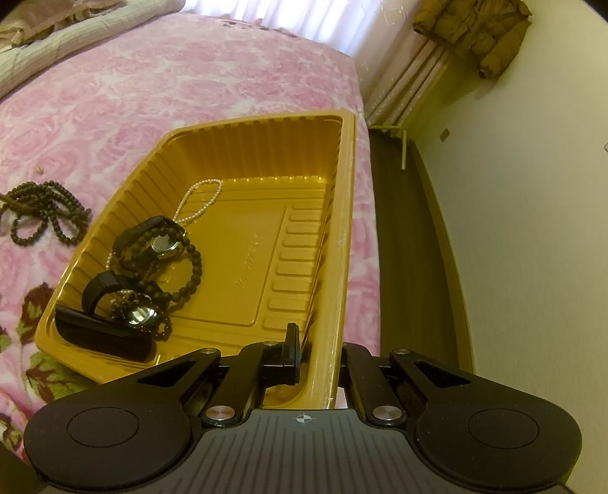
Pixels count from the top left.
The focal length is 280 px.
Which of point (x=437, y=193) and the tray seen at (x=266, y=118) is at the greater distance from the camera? Point (x=437, y=193)
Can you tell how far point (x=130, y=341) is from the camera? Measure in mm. 161 millimetres
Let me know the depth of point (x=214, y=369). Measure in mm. 77 millimetres
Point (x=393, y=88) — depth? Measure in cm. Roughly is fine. 152 centimetres
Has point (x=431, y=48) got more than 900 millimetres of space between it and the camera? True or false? True
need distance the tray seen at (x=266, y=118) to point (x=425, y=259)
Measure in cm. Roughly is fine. 124 centimetres
